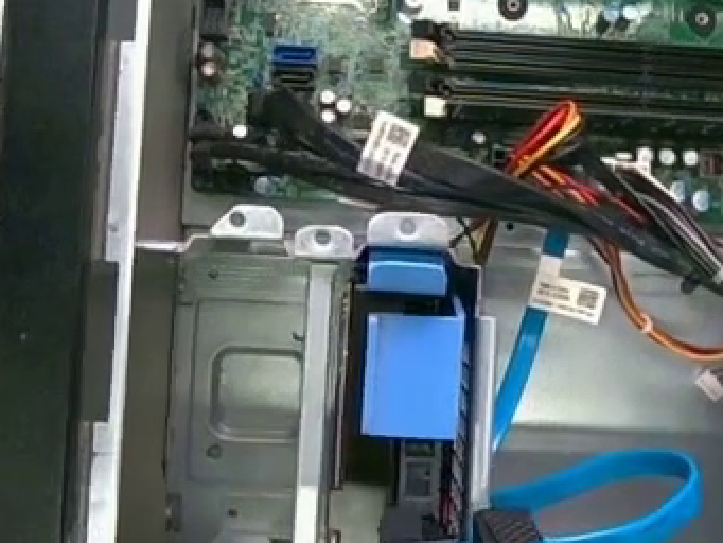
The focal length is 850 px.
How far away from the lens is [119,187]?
17.0 centimetres

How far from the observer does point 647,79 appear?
1.027ft

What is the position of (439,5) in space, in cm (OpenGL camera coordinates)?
(3.0, 10.3, -32.0)

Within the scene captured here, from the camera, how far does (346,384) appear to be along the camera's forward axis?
187 mm

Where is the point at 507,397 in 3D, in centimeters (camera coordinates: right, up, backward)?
(4.9, -4.1, -28.0)

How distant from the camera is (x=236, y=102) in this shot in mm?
319

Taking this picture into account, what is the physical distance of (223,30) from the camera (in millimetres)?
311

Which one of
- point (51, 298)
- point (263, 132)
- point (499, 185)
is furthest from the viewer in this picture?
point (263, 132)

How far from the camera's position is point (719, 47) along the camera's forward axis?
319 mm

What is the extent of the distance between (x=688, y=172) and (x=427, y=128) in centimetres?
10.2

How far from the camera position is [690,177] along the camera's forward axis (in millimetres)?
318

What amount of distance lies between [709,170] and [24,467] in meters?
0.259

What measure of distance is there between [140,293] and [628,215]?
16.0cm

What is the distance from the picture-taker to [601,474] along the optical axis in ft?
0.766

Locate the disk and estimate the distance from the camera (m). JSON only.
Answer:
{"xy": [414, 370], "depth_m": 0.182}

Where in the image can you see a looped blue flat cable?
(605, 501)

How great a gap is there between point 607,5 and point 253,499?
0.237 meters

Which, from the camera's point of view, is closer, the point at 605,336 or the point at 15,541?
the point at 15,541

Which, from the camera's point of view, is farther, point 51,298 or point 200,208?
point 200,208
